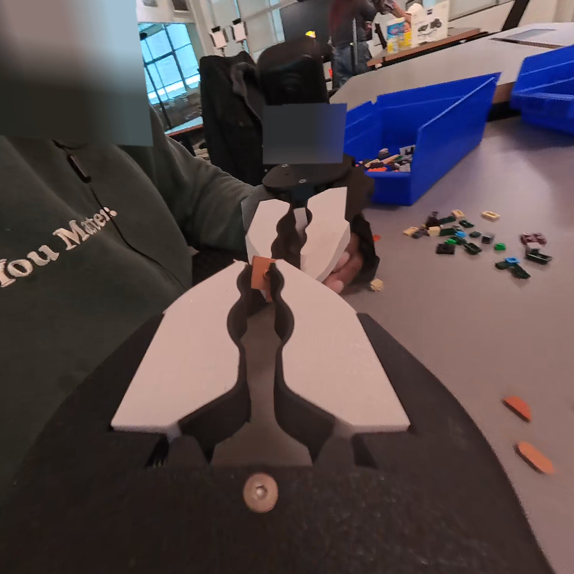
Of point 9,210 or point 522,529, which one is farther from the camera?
point 9,210

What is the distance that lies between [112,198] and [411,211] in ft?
1.212

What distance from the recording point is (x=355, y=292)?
0.311m

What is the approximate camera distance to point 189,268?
1.142 ft

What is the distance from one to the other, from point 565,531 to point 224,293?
0.189 meters

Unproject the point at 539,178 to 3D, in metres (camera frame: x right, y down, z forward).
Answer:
(0.320, -0.140, 0.410)

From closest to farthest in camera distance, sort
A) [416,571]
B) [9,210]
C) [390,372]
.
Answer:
[416,571]
[390,372]
[9,210]

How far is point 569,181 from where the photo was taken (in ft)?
1.273

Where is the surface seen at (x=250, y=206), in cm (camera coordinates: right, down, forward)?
(-3.0, -6.4, 23.2)

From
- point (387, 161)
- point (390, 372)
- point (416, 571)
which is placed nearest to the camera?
point (416, 571)

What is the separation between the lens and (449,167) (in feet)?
1.599

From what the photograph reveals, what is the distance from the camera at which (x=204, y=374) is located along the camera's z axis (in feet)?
0.241

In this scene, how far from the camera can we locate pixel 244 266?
0.119 meters

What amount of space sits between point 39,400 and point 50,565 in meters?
0.192

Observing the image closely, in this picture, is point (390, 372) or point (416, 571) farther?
point (390, 372)

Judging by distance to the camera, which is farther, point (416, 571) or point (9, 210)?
point (9, 210)

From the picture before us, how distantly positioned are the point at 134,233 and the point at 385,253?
27.5 centimetres

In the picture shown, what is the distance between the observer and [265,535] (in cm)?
4.5

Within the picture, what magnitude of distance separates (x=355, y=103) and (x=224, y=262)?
2.694 feet

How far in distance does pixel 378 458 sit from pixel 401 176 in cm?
40.0

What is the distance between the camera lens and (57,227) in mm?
213

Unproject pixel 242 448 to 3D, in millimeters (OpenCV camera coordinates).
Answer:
(-32, 111, 207)

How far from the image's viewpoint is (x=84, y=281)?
0.219 metres
